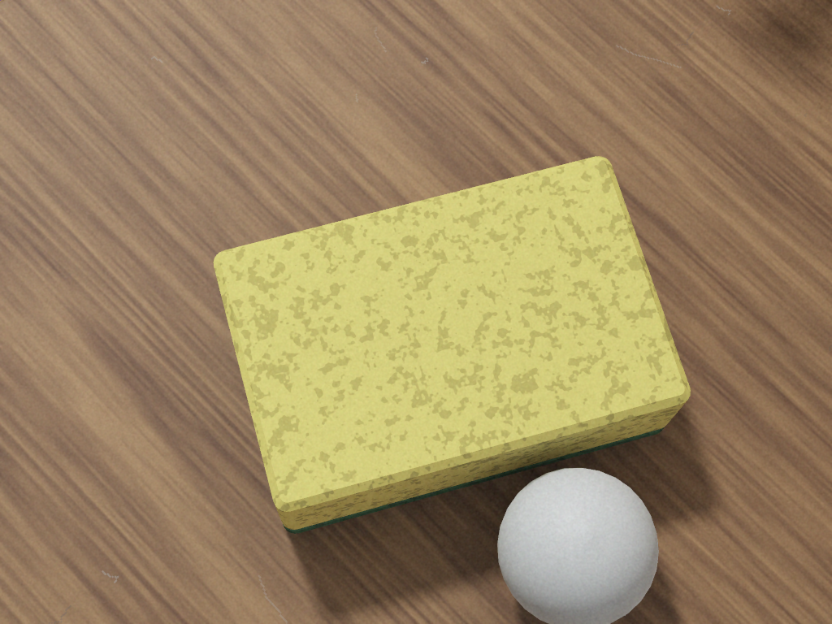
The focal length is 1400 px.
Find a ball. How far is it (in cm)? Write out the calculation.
Location: (578, 548)
Endpoints: (497, 546), (657, 546)
Apparent span = 657 - 497 = 160 px
True span ~ 4.2 cm
Depth = focal length * true span / apparent span = 1400 * 4.2 / 160 = 36.8 cm
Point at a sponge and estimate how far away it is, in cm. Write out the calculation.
Location: (448, 342)
Endpoints: (247, 395), (654, 287)
Apparent span = sqrt((654 - 247)**2 + (395 - 287)**2) = 421 px
True span ~ 11.3 cm
Depth = focal length * true span / apparent span = 1400 * 11.3 / 421 = 37.6 cm
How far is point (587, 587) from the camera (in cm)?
35.4
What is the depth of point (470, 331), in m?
0.374
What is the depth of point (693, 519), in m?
0.399
